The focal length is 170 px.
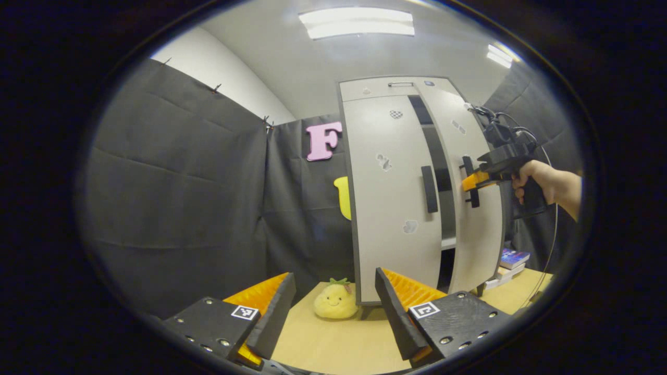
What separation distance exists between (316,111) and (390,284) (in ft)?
9.68

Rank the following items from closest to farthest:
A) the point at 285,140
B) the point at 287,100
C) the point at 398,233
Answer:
the point at 398,233 → the point at 285,140 → the point at 287,100

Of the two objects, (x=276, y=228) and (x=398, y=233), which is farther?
(x=276, y=228)

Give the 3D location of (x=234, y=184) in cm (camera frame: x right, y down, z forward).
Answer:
(-59.1, -4.6, 89.9)

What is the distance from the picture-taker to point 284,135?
128.8cm

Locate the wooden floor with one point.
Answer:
(338,344)

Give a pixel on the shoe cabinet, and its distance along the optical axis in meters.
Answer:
(396, 192), 0.487 meters

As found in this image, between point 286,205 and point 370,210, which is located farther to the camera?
point 286,205

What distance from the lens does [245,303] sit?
3.06 inches

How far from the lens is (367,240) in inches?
19.54

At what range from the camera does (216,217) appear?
73.0 centimetres

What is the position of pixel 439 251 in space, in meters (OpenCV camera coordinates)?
(0.344, 0.217, 0.413)

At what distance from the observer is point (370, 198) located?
0.51 metres

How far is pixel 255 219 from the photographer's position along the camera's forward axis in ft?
3.36

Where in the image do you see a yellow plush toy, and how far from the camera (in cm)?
(335, 301), 54.3 cm

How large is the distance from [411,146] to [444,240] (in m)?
0.37

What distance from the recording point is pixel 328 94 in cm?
214.2

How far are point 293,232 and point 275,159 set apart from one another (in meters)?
0.65

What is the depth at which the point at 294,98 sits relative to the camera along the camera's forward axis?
2.22m

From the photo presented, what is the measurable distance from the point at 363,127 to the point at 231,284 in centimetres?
110.8
